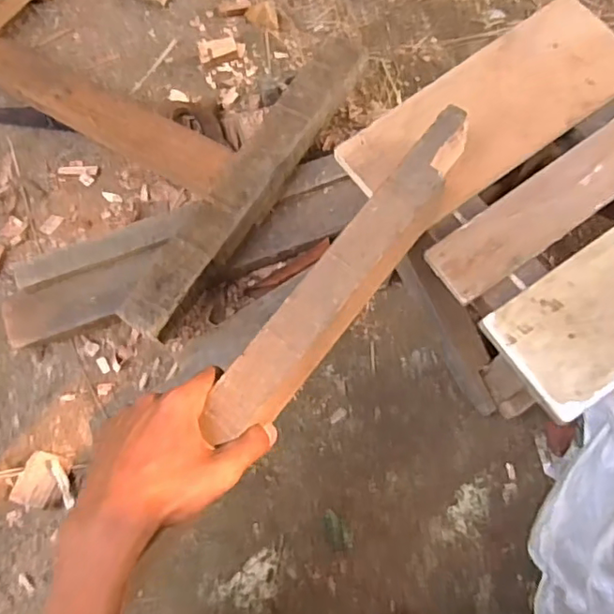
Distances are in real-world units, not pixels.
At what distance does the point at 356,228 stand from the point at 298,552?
16.24 inches

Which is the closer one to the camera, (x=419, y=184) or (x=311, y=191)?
(x=419, y=184)

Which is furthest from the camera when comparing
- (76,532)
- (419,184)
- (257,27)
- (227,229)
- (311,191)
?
(257,27)

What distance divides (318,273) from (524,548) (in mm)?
447

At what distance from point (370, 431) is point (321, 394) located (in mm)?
75

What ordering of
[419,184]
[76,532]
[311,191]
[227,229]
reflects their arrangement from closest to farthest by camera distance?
[76,532]
[419,184]
[227,229]
[311,191]

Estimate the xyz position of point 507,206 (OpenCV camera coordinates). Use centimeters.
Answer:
(17.5, -8.8, 50.6)

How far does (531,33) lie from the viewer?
0.538 metres

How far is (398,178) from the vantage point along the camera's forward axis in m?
0.452

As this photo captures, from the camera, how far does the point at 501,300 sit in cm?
49.9

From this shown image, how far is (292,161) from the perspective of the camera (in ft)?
2.301

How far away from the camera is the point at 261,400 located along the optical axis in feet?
1.357

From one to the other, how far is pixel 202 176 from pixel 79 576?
0.494 meters

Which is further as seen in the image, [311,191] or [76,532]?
[311,191]

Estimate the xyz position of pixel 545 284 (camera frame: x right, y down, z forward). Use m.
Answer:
(0.197, -0.020, 0.484)

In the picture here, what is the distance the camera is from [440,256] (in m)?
0.500

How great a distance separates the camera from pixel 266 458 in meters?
0.702

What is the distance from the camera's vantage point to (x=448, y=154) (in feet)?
1.583

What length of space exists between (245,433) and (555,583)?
419 mm

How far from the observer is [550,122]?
1.698 ft

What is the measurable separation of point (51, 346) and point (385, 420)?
17.08 inches

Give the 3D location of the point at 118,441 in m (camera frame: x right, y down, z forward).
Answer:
(-0.121, 0.086, 0.377)
